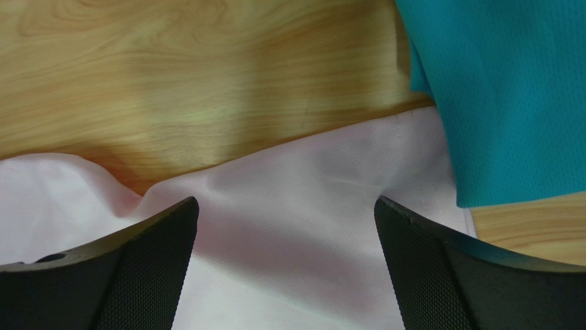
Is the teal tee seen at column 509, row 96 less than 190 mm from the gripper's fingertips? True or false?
True
